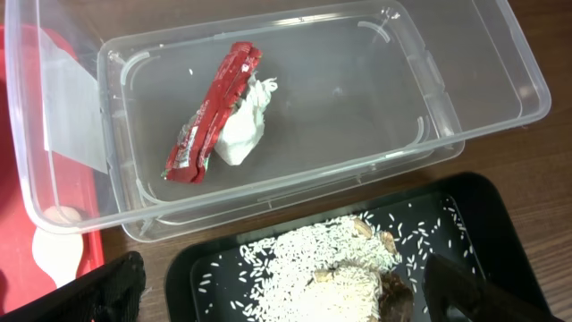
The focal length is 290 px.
**Question:** Which object lies further away from the lens, the spot at (78,96) or the spot at (304,131)?
**Answer:** the spot at (304,131)

**Question:** Which has the lower depth value, the spot at (61,172) or the spot at (382,50)?
**Answer:** the spot at (61,172)

**Question:** What depth would a depth sensor at the camera report for the spot at (116,88)?
**Answer:** 25.3 centimeters

**Question:** Do you think the spot at (333,295) or the spot at (321,30) is closer to the camera?
**Answer:** the spot at (333,295)

**Question:** need distance the spot at (116,88) to the spot at (304,131)
**Answer:** 17.1 centimeters

